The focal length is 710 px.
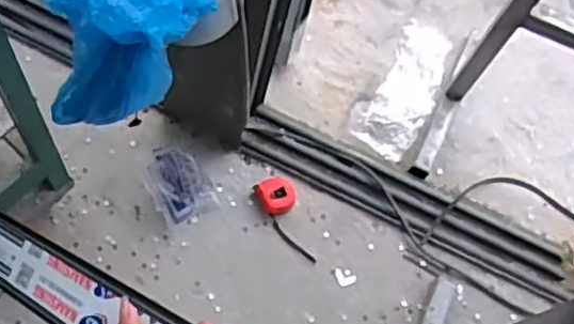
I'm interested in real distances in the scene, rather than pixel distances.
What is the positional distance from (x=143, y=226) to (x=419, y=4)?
84.9cm

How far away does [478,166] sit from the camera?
1.638 m

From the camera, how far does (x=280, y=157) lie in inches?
61.39

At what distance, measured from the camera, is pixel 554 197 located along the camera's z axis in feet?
5.286

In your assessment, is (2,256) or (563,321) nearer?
(2,256)

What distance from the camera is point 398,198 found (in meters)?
1.540

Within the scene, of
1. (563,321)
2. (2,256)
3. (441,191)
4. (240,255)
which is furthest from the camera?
(441,191)

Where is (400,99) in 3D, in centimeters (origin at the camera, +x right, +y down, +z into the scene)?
(24.9, -13.8, 165.1)

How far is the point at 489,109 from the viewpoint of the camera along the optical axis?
1.667 metres

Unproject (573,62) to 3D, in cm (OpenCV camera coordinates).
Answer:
(63.3, -22.1, 171.7)

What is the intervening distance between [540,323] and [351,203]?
63.4cm

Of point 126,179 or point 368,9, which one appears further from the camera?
point 368,9

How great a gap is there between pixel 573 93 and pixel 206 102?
83.1 cm

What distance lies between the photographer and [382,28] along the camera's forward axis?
5.656 feet

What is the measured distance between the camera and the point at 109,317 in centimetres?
56.1

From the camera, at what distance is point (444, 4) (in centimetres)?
175.4

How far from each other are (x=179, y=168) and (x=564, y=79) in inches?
35.41

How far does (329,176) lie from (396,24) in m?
0.431

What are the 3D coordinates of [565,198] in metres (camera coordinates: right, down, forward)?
(0.589, 0.080, 1.625)

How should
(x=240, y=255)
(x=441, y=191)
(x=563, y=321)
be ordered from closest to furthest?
(x=563, y=321) < (x=240, y=255) < (x=441, y=191)

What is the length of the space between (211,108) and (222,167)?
12.7 cm

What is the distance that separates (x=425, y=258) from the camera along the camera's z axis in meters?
1.505

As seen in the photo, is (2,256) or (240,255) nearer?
(2,256)
